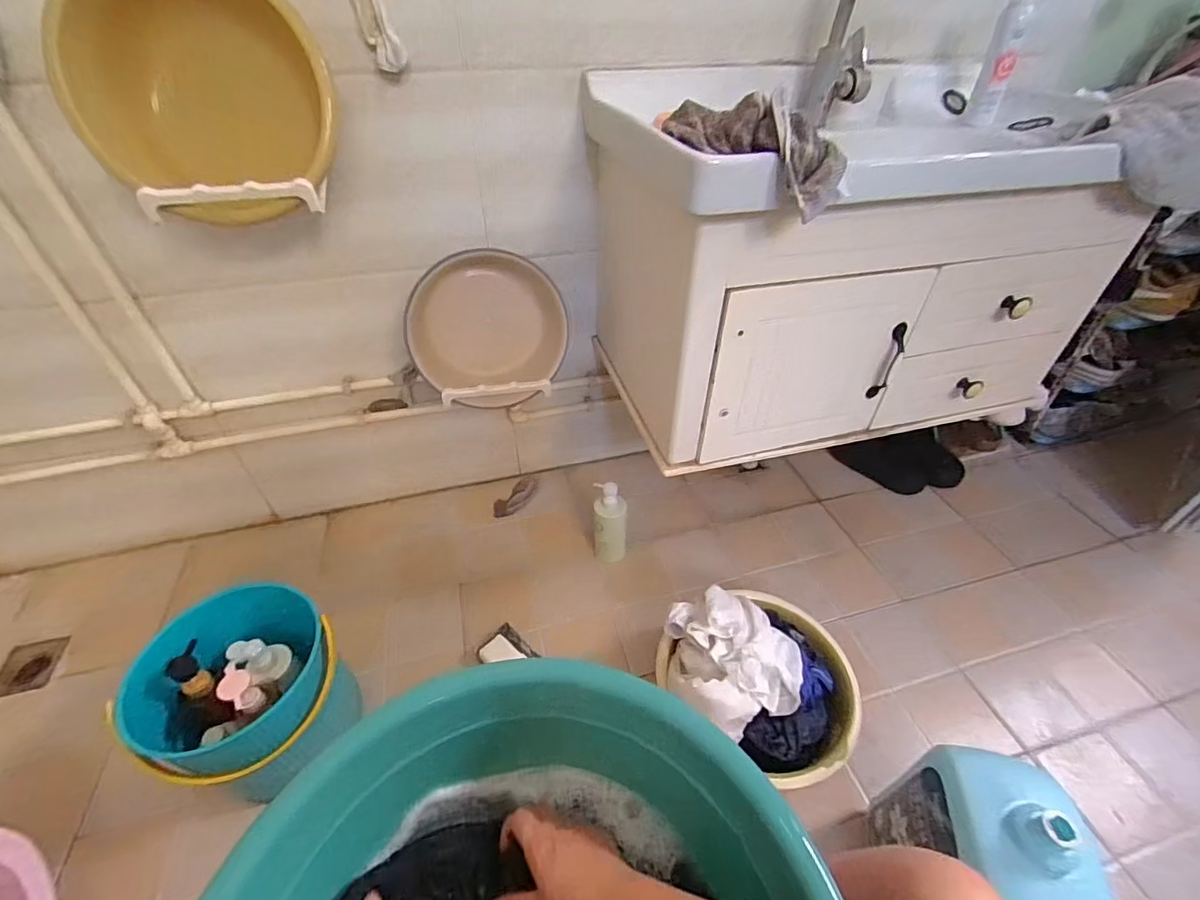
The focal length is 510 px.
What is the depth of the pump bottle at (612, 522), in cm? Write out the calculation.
Edges: (610, 481), (610, 564)
Actual size ≈ 17.9 cm
Apparent size = 564 - 481 = 83 px
Distance from the camera = focal length × actual size / apparent size = 510 × 17.9 / 83 = 110.0 cm
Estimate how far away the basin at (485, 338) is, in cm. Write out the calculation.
Edges: (403, 328), (568, 328)
Actual size ≈ 30.9 cm
Apparent size = 568 - 403 = 165 px
Distance from the camera = focal length × actual size / apparent size = 510 × 30.9 / 165 = 95.5 cm
